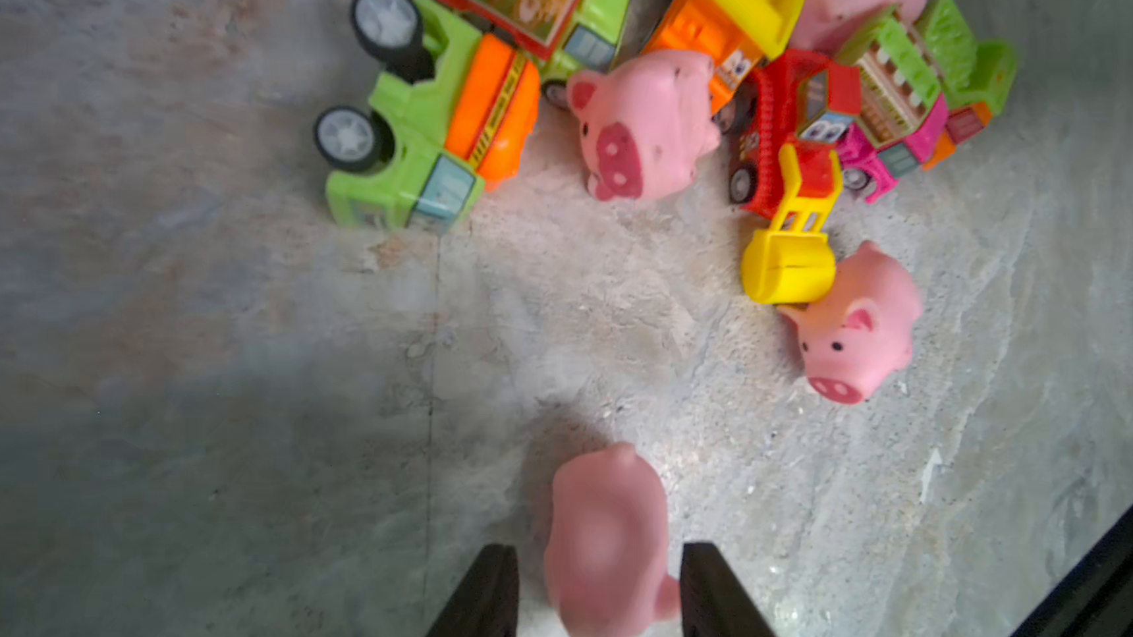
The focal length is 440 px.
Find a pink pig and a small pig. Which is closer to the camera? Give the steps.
Pink pig: pixel (854, 327), depth ≈ 13.1 cm
Small pig: pixel (613, 588), depth ≈ 10.2 cm
Depths: 10.2 < 13.1
Closer to the camera: small pig
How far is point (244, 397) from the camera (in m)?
0.102
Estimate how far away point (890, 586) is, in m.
0.169
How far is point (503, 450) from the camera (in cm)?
12.0
